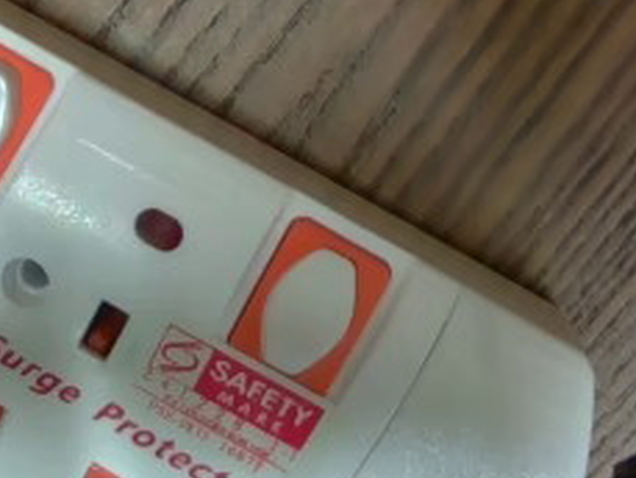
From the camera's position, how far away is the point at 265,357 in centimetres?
12.6

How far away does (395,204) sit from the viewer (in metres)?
0.145

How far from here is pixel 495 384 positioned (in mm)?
128

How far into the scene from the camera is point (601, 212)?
144 millimetres

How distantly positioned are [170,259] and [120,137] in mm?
18

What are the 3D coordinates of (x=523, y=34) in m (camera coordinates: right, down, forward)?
(0.030, -0.030, 0.138)

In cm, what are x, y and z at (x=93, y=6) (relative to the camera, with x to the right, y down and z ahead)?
(-3.6, -3.7, 13.9)

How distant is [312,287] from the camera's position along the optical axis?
0.414ft

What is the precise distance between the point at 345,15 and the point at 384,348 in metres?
0.050

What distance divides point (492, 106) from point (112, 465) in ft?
0.255

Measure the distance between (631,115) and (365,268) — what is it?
1.85 inches

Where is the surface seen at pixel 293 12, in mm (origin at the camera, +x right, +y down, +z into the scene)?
(-4, -35, 138)

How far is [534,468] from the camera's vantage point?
130mm

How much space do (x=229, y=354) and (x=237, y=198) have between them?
0.022m

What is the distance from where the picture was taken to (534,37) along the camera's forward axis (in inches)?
5.41

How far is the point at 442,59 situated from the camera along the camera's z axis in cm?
13.9

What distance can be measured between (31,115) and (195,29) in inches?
1.24

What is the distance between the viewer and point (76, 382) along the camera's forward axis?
5.08 inches
